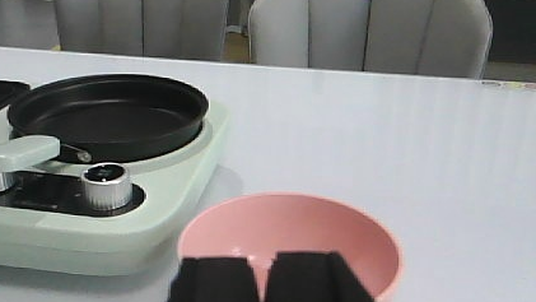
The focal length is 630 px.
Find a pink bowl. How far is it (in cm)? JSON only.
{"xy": [255, 227], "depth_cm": 42.4}
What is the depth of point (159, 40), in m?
1.829
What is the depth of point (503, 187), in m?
0.578
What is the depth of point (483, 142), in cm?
67.9
